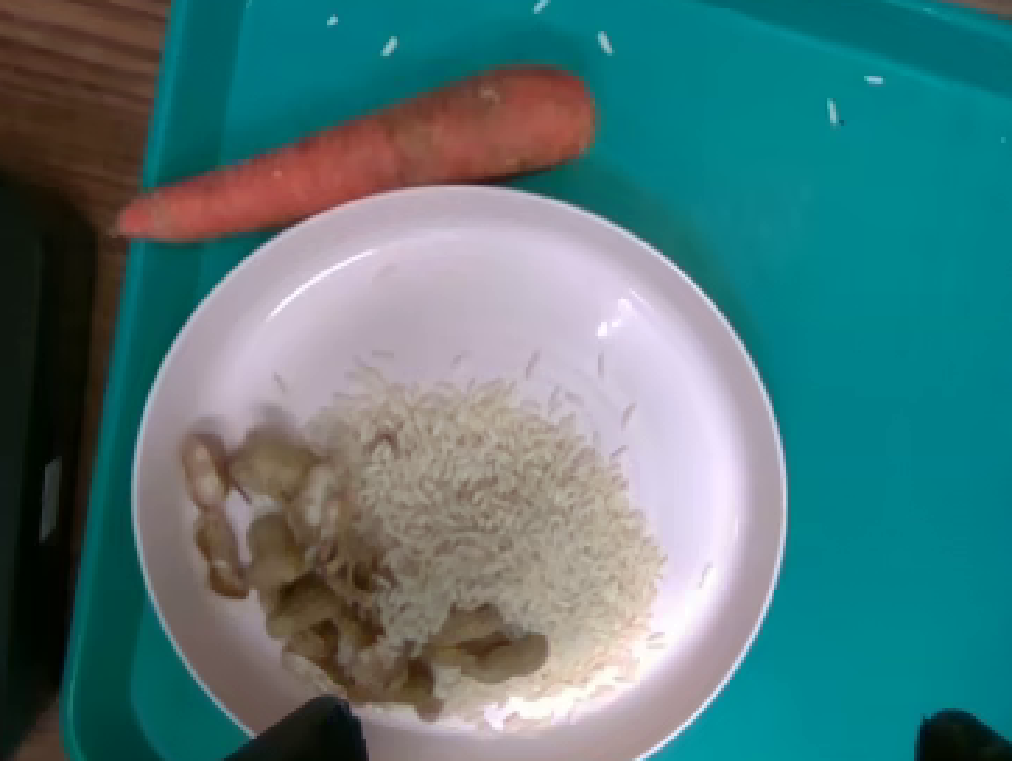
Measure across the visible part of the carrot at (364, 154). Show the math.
Physical size ≈ 12.5 cm
Edge pixels: (120, 211), (591, 102)
Size in the image = sqrt((591 - 120)^2 + (211 - 102)^2) = 483 px
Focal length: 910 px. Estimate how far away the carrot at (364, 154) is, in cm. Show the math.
Depth = focal length * physical size / size in the image = 910 * 12.5 / 483 = 23.6 cm
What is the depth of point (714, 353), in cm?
26.3
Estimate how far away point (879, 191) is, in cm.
27.5
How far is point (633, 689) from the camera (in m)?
0.286
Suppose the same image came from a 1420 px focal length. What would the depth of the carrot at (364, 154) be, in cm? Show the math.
Depth = focal length * physical size / size in the image = 1420 * 12.5 / 483 = 36.7 cm
